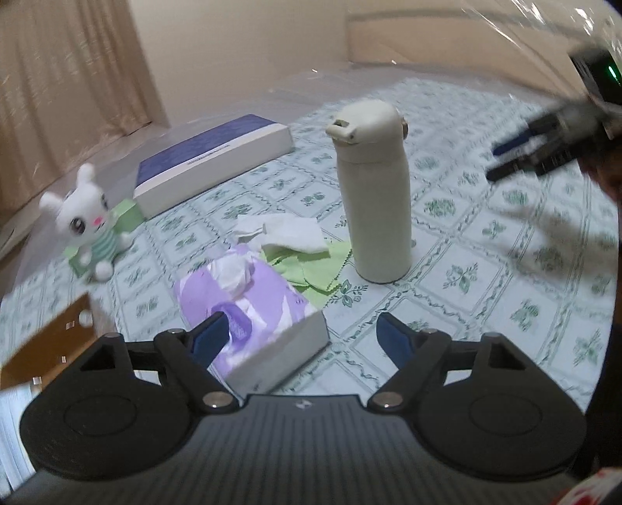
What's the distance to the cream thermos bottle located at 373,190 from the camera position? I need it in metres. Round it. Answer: approximately 0.24m
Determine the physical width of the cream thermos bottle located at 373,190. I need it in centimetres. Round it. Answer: approximately 6cm
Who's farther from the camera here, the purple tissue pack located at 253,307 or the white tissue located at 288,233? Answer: the white tissue
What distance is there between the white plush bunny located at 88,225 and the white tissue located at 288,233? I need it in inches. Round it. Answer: approximately 13in
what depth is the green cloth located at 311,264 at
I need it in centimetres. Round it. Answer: approximately 34cm
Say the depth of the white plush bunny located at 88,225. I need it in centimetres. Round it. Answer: approximately 37cm
